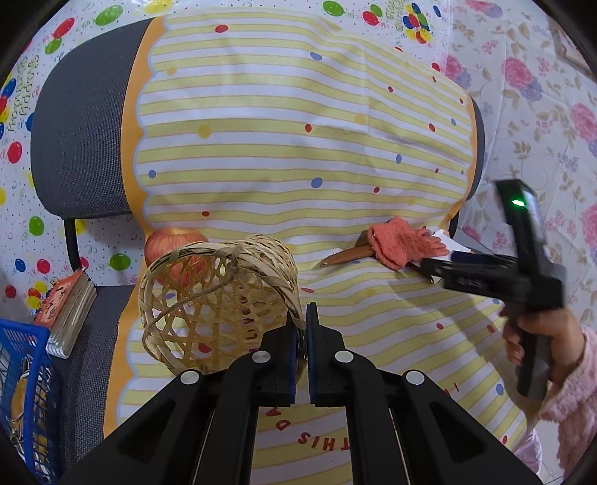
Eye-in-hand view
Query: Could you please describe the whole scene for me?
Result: A grey seat is draped with a yellow-and-white striped cover, and a woven basket, a round reddish item and a coral cloth item rest on it. A blue plastic basket and some books are on the left, while a hand on the right holds a black device with a green light. Dotted and floral patterns fill the background, and black gripper jaws reach in from the bottom.
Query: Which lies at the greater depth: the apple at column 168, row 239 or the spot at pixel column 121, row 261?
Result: Farther: the spot at pixel column 121, row 261
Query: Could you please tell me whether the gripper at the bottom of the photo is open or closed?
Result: Closed, or very nearly so.
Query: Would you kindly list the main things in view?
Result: Woven basket, round reddish fruit, coral cloth item, striped cover, grey chair, books, blue plastic basket, handheld black device.
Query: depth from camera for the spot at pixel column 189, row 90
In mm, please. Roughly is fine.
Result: Maybe 173 mm.
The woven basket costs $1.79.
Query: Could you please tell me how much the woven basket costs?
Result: The woven basket costs $1.79.
